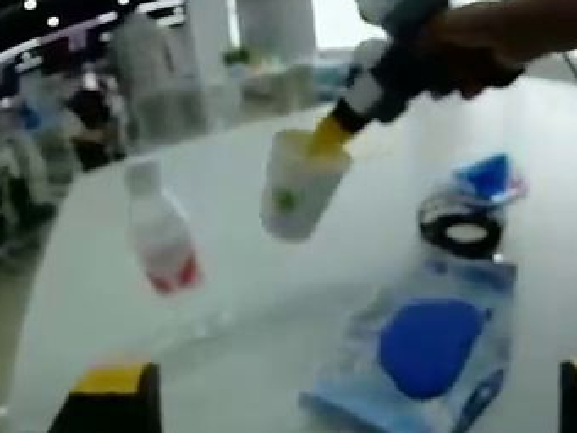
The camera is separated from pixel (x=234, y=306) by 15 inches.
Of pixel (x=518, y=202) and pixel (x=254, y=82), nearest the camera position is pixel (x=518, y=202).
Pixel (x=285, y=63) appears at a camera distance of 134 inches.
